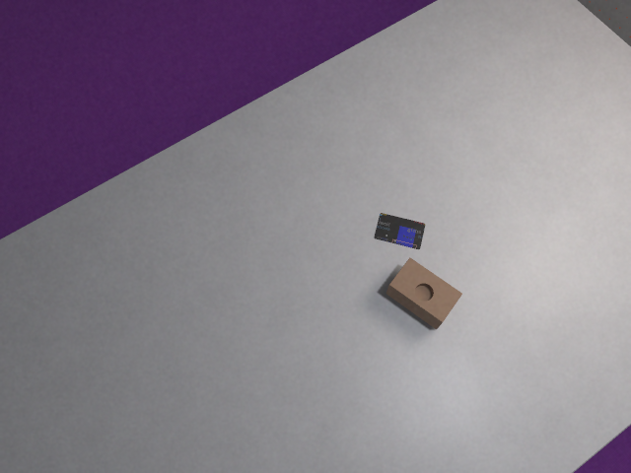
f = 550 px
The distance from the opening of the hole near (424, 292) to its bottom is 13 mm.
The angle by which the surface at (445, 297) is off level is 0 degrees.
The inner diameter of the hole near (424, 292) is 31 mm.
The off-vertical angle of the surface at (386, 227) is 90 degrees.
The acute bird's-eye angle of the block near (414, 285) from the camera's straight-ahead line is 51 degrees.
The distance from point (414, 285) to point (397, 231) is 131 mm.
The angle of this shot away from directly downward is 23 degrees.
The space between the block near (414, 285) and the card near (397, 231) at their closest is 39 mm.
